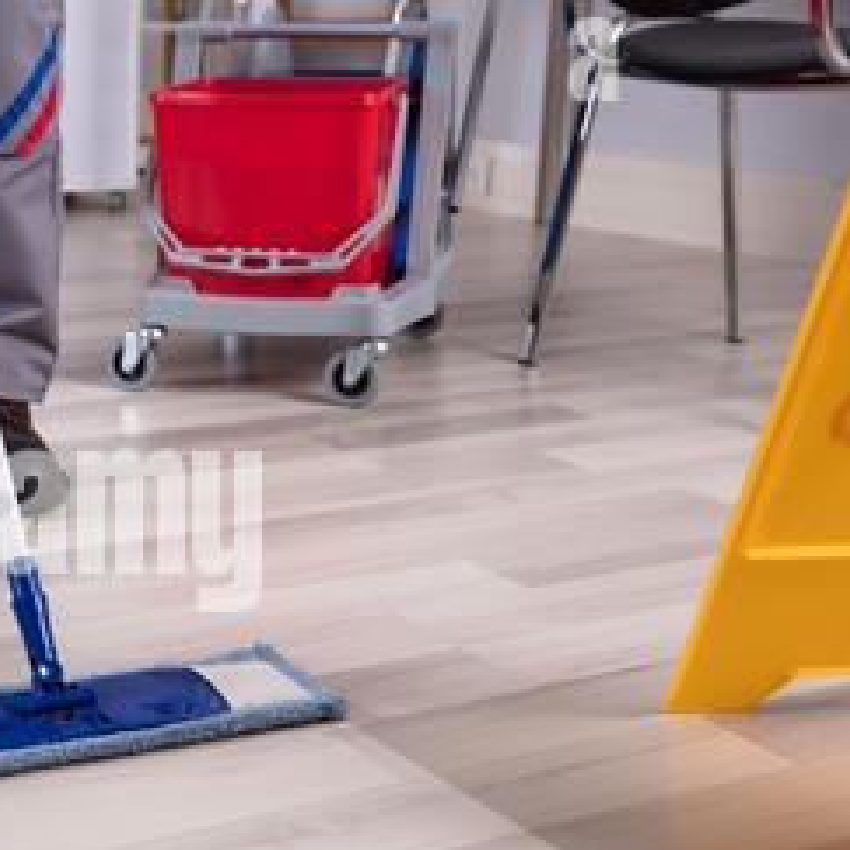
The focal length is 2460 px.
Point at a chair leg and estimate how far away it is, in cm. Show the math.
Position in the image: (561, 218)
Edges: (526, 362), (596, 68)
Span in pixels = sqrt((596 - 526)^2 + (362 - 68)^2) = 302 px
Real span: about 39.4 cm
Distance from the camera = focal length * real span / span in pixels = 2460 * 39.4 / 302 = 320.9 cm
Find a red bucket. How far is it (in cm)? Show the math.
Position in the image: (278, 173)
Edges: (159, 173), (390, 169)
Span in pixels = sqrt((390 - 159)^2 + (173 - 169)^2) = 231 px
Real span: about 28.6 cm
Distance from the camera = focal length * real span / span in pixels = 2460 * 28.6 / 231 = 304.6 cm
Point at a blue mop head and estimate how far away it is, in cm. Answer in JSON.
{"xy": [36, 729], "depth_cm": 212.5}
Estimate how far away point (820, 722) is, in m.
2.193
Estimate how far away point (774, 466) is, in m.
2.117
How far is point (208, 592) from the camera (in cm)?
243.6
